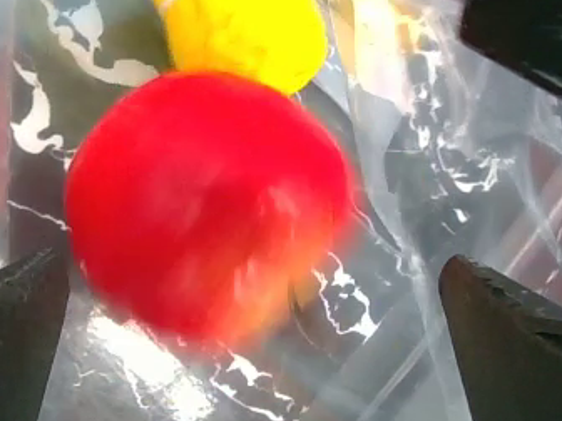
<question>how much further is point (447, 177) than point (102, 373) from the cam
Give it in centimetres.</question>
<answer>8.9 centimetres more distance.</answer>
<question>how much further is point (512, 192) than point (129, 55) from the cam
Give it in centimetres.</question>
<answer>11.1 centimetres more distance.</answer>
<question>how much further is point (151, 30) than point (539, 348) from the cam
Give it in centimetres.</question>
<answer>17.2 centimetres more distance.</answer>
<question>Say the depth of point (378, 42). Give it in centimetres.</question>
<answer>About 33.4 centimetres from the camera.</answer>
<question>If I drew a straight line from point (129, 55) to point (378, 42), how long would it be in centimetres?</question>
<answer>It's about 13.2 centimetres.</answer>
